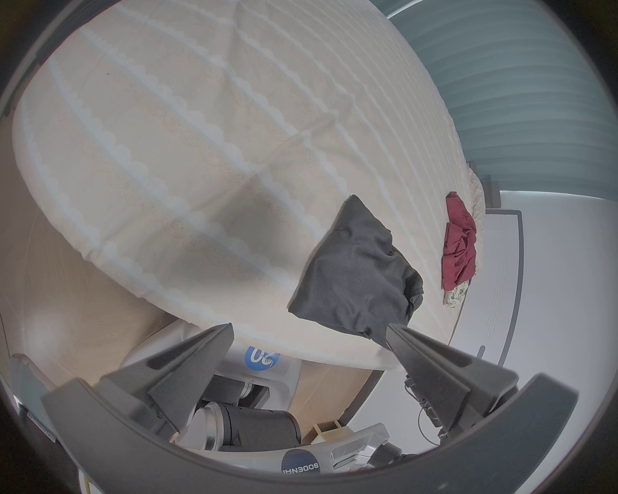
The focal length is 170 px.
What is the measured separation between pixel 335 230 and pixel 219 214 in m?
0.139

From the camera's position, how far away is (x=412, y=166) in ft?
1.146

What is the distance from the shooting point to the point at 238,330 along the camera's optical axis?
6.57 inches

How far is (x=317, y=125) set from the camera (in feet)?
0.646

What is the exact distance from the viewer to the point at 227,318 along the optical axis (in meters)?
0.160

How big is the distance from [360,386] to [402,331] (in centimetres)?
152.4

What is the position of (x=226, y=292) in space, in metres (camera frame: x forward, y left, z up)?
(0.158, 0.084, -0.047)

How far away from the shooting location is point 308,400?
31.15 inches

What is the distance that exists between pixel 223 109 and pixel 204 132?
36 millimetres

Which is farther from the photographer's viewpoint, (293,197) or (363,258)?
(363,258)

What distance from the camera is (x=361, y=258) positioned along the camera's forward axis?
222 mm

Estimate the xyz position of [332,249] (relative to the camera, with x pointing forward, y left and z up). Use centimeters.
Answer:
(20.3, -2.9, -0.3)

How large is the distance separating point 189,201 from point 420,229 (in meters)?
0.472

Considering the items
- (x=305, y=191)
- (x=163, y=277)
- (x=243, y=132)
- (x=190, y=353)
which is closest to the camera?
(x=190, y=353)

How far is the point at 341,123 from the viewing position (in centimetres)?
22.0

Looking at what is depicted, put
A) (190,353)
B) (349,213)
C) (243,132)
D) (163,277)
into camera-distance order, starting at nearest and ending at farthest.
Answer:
(190,353) < (163,277) < (243,132) < (349,213)

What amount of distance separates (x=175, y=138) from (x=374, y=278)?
0.988 ft

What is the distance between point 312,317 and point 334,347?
108 millimetres

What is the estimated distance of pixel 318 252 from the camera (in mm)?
203

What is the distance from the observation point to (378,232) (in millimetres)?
232

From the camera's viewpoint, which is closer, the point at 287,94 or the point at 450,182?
the point at 287,94

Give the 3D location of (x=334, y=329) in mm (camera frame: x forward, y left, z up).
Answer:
(234, -39, -125)
